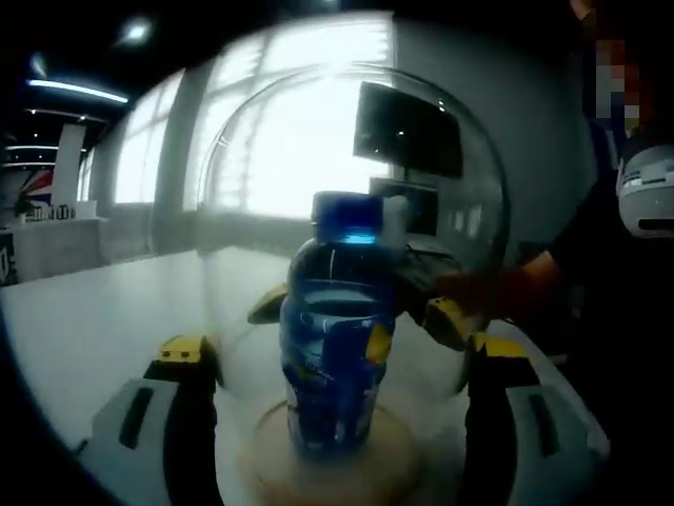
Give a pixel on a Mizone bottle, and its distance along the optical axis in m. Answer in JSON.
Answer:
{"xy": [337, 347], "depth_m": 0.094}

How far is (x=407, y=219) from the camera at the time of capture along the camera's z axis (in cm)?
23.6

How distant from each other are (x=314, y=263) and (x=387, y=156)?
85.5cm

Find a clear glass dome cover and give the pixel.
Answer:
(441, 190)

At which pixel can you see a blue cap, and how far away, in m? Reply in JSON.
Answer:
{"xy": [344, 217], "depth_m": 0.103}

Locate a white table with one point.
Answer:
(95, 315)

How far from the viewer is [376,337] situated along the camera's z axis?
9.9cm

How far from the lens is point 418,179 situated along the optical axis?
957mm

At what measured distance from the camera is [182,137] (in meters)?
1.659

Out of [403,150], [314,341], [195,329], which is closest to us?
[314,341]

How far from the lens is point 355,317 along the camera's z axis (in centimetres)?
9.5

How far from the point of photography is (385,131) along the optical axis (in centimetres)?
82.8

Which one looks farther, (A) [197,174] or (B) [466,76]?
(A) [197,174]

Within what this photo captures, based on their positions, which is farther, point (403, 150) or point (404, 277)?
point (403, 150)

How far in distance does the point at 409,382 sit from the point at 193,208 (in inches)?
78.66

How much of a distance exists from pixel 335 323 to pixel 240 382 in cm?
22.6

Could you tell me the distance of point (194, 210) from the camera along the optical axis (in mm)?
1601

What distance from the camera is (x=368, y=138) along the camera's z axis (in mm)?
817

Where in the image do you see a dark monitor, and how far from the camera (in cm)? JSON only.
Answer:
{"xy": [405, 127], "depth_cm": 84.5}

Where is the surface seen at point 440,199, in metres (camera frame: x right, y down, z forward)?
(0.462, -0.215, 0.966)

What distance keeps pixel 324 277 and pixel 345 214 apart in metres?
0.031

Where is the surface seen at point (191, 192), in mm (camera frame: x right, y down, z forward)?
(-1342, -470, 1612)
